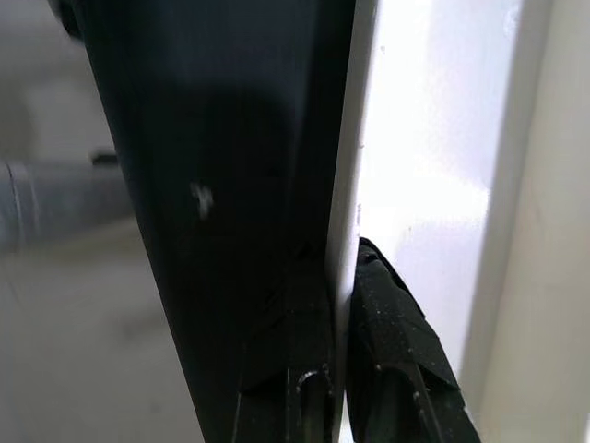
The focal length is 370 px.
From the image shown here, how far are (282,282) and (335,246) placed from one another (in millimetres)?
13

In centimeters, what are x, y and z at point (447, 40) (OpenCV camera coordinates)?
(5.2, -6.1, 12.7)

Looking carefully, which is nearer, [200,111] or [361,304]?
[361,304]

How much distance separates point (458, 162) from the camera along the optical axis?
136 millimetres

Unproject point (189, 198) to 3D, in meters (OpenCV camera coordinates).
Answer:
(-0.033, -0.006, 0.114)

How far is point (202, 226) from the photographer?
115 mm

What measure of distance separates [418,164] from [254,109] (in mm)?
58

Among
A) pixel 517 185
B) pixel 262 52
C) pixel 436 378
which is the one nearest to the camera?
pixel 436 378

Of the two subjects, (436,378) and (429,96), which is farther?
(429,96)

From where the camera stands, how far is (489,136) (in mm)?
143

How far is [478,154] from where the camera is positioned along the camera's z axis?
5.53 inches

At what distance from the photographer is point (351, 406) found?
0.070 metres

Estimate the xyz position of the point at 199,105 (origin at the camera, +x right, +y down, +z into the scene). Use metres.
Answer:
(-0.029, -0.034, 0.110)

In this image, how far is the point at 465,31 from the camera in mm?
129

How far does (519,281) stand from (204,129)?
0.145 meters

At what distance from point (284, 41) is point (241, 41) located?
0.012 meters

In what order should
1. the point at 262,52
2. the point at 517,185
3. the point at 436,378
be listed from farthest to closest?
the point at 517,185 > the point at 262,52 > the point at 436,378

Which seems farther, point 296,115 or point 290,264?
point 296,115

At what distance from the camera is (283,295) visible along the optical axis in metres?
0.070

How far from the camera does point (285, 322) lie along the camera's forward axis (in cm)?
6.5

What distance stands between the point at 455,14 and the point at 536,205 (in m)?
0.084

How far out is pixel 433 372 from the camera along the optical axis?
2.39 inches
